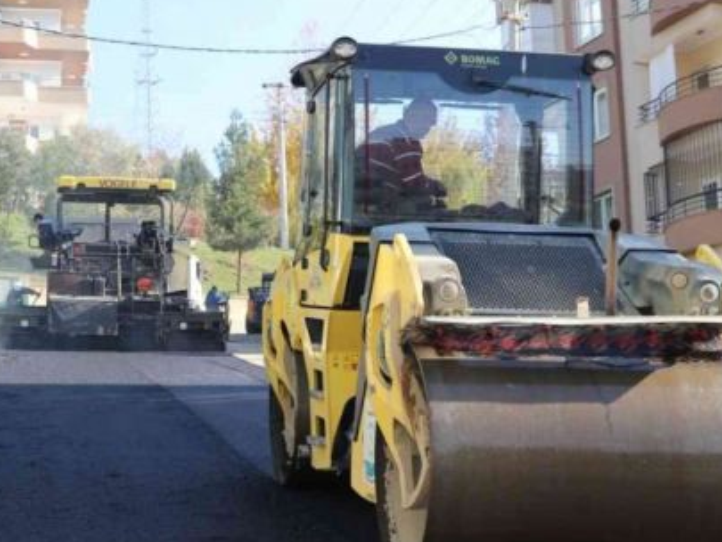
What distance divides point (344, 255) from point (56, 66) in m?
57.2

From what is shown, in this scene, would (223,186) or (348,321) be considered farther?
(223,186)

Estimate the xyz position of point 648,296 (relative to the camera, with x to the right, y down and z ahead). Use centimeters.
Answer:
(134, 12, 573)

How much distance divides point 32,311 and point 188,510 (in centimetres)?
1597

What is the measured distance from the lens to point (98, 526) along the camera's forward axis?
697 cm

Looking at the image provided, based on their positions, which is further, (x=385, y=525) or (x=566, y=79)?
(x=566, y=79)

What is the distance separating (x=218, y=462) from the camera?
9.59 meters

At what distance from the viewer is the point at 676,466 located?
5075 millimetres

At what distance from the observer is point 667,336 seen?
5285 mm

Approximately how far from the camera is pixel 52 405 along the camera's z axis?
46.0ft

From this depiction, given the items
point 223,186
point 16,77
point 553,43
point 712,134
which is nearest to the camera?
point 712,134

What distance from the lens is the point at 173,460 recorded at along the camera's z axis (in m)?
9.64

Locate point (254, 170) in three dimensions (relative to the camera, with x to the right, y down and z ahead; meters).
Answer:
(-4.16, -3.91, 46.75)

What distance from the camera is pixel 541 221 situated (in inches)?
282

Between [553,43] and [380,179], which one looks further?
[553,43]

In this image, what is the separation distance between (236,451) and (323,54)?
14.5 ft

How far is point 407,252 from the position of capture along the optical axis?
526 centimetres

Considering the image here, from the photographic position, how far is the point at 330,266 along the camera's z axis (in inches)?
263

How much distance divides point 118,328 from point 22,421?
10205 mm

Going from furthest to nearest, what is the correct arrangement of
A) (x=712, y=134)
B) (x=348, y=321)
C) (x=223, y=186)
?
(x=223, y=186)
(x=712, y=134)
(x=348, y=321)

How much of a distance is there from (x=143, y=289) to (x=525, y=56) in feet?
56.7

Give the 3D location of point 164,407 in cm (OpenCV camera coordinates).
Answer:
(-226, 157, 1381)

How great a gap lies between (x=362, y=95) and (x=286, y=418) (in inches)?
96.5
